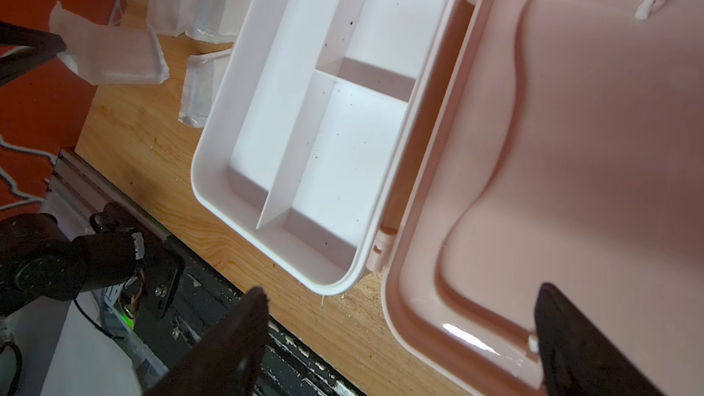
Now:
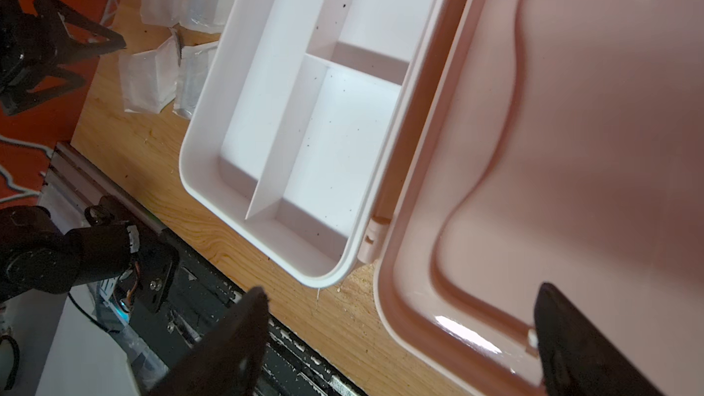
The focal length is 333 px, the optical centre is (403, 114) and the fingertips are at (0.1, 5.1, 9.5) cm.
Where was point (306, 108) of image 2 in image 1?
[314, 121]
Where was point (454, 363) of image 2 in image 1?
[457, 367]
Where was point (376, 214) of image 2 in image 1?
[384, 224]
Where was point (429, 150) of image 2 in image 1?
[434, 162]
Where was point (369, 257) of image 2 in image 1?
[377, 266]
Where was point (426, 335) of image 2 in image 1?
[431, 340]
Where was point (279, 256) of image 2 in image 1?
[289, 264]
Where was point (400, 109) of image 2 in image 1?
[406, 124]
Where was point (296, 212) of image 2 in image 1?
[305, 222]
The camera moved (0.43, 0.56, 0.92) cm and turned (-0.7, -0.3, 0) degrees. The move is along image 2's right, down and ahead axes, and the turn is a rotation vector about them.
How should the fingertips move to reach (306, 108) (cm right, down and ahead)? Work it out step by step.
In image 1: (314, 121)
Lens distortion: small
Corrected for the turn = (314, 121) rotated by (0.7, 0.3, 0) degrees = (316, 117)
Parallax in x = 316 − 306 = 10 px
Pixels from centre = 316 − 403 = -87 px
Depth = (focal length × move right − pixels from centre × move ahead) ÷ parallax = (333 × 0.43 − (-87) × 0.92) ÷ 10 = (143.19 − (-80.04)) ÷ 10 = 223.23 ÷ 10 = 22.3 cm
Right of the camera = (x − centre x) × depth ÷ focal length = (306 − 403) × 22.3 ÷ 333 = -6.5 cm
Down from the camera = (y − centre y) × depth ÷ focal length = (108 − 114) × 22.3 ÷ 333 = -0.4 cm
From the fingertips = (right, down, depth) − fingertips = (-6.5, -0.4, 22.3) − (0.1, 5.1, 9.5) = (-6.6, -5.5, 12.8) cm
Between the fingers? no
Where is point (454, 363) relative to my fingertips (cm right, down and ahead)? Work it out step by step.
In image 1: (457, 367)
Lens distortion: small
Corrected for the turn = (457, 367) rotated by (0.7, 0.3, 0) degrees = (458, 361)
Parallax in x = 458 − 454 = 4 px, too small to triangulate
Depth ≈ 15.7 cm
Right of the camera ≈ 2.4 cm
Down from the camera ≈ 11.0 cm
From the fingertips = (right, down, depth) − fingertips = (2.4, 11.0, 15.7) − (0.1, 5.1, 9.5) = (2.3, 5.9, 6.2) cm
Between the fingers? no
